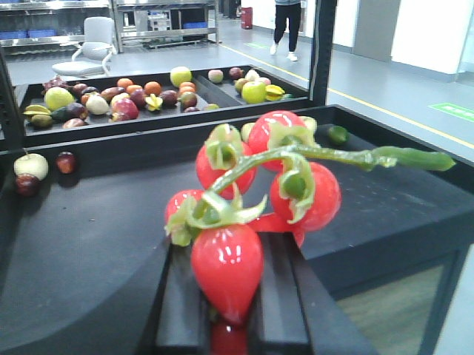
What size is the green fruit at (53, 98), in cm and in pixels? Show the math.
True size ~ 10.0 cm
Endpoints: (45, 102), (68, 92)
Size in pixels = sqrt((68 - 45)**2 + (102 - 92)**2) = 25 px
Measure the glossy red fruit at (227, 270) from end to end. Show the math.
True size ~ 2.3 cm
Endpoints: (227, 226), (227, 321)
Size in pixels = 321 - 226 = 95 px
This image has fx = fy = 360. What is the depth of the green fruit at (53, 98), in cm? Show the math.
Depth = focal length * true size / size in pixels = 360 * 10.0 / 25 = 144.0 cm
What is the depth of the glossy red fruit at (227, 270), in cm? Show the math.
Depth = focal length * true size / size in pixels = 360 * 2.3 / 95 = 8.7 cm
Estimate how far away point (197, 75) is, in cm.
199.1
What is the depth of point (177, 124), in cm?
133.2
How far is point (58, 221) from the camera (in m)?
0.866
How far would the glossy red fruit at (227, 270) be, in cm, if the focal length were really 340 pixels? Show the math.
Depth = focal length * true size / size in pixels = 340 * 2.3 / 95 = 8.2 cm
